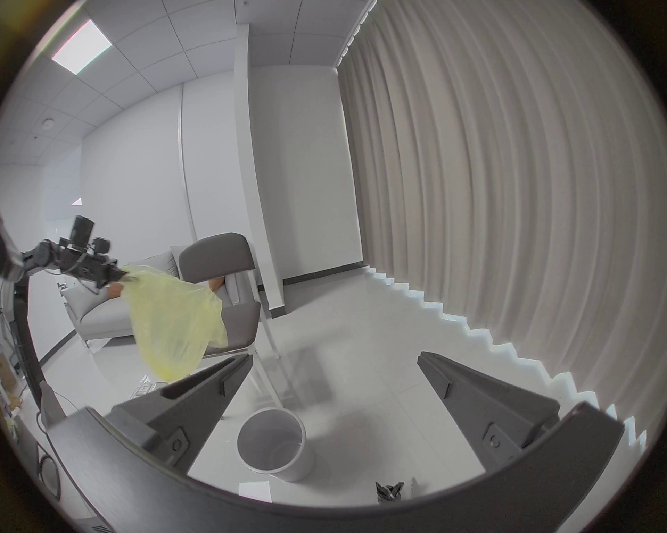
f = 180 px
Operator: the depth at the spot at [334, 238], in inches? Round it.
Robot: 89 in.
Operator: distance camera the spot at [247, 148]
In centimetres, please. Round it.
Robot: 115 cm.
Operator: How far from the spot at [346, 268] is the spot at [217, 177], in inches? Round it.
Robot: 77 in.
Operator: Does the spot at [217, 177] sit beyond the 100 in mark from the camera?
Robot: No.
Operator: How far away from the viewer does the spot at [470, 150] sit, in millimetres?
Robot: 749 mm.
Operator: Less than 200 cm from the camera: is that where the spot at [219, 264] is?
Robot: Yes.
